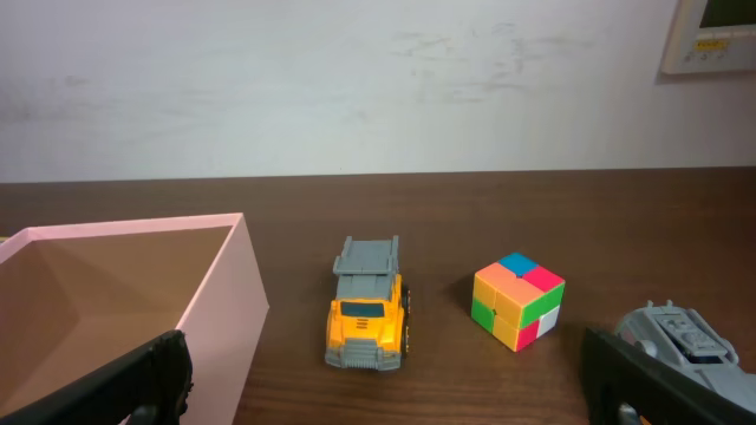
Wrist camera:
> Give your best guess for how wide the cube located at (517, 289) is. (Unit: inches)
around 3.0 inches
